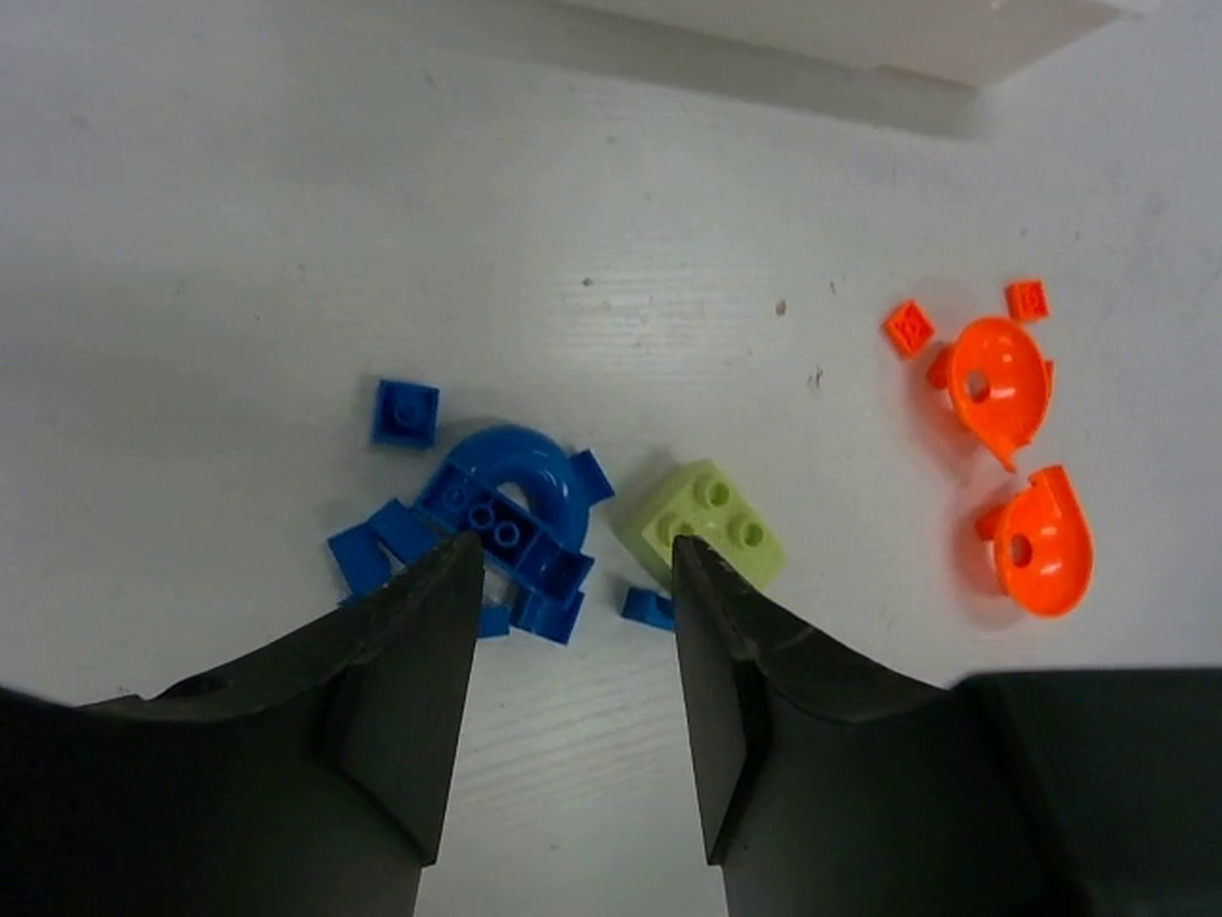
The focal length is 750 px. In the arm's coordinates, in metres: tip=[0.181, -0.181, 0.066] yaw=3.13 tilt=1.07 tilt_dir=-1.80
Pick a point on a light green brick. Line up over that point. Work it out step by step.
Light green brick: pixel (697, 501)
Where the gripper would land: (525, 556)
Offset right in the image ≈ 0.051 m
Offset up in the image ≈ 0.016 m
Image right, in the arm's axes = (cos(yaw), sin(yaw)) = (cos(3.13), sin(3.13)) = (-1.000, 0.012)
Image up, in the arm's axes = (-sin(yaw), cos(yaw)) = (-0.012, -1.000)
Move = offset right × image right + offset up × image up = 0.051 × (-1.000, 0.012) + 0.016 × (-0.012, -1.000) = (-0.051, -0.015) m
Goal = tip + move = (0.181, -0.181) + (-0.051, -0.015) = (0.130, -0.196) m
Length of the move = √((-0.051)² + (-0.015)²) = 0.053 m
Already lined up (within 0.02 m)? 0.053 ≥ 0.02, so no
